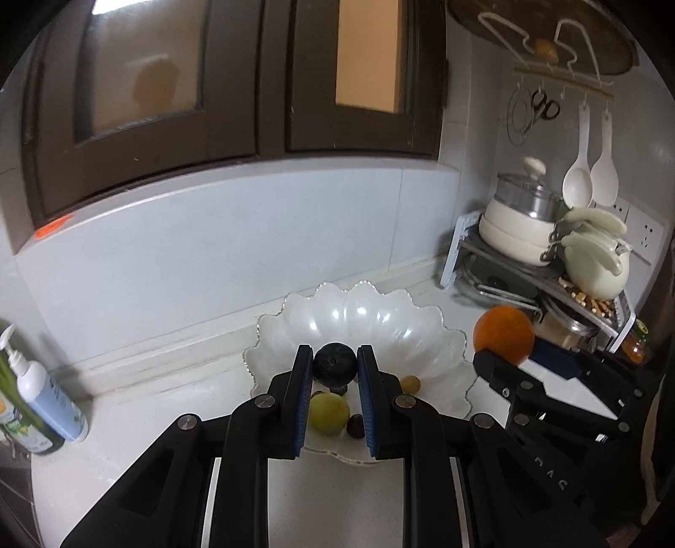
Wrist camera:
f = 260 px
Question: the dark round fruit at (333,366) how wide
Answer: 2.2 centimeters

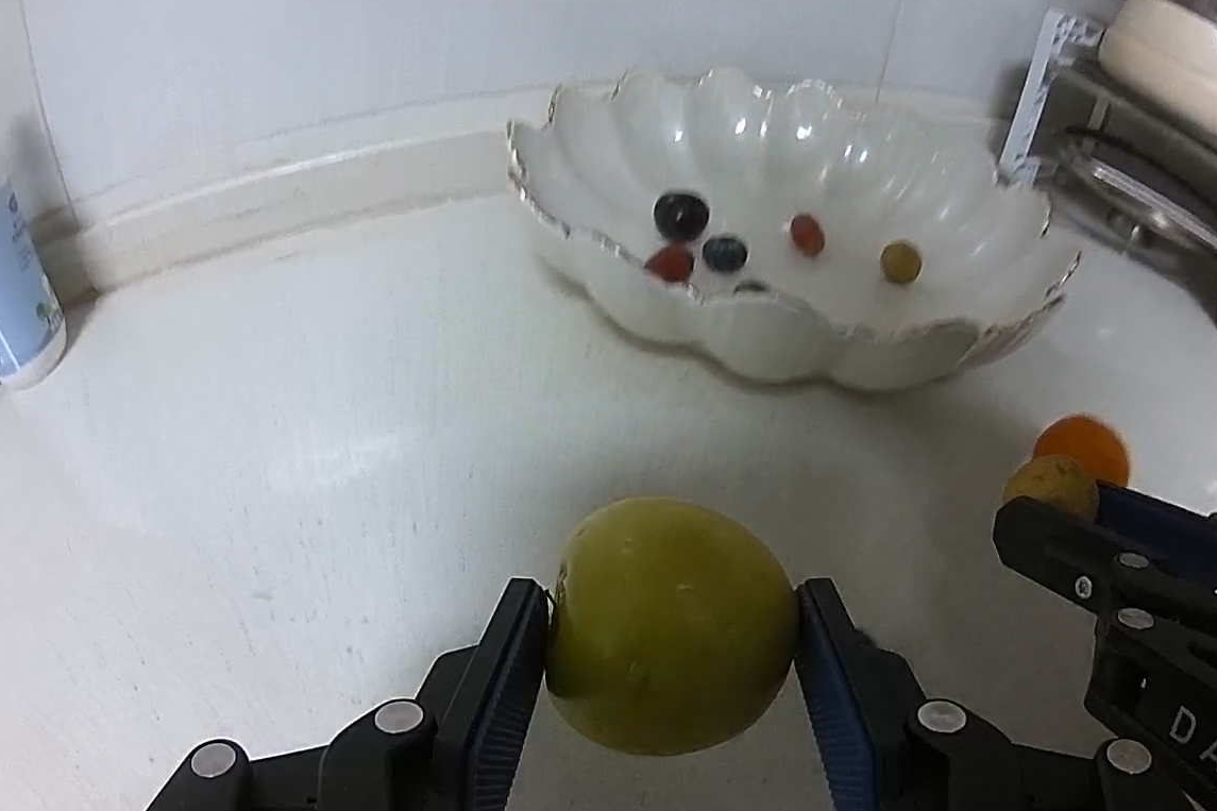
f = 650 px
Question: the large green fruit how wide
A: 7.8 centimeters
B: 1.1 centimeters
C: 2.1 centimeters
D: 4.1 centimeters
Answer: D: 4.1 centimeters

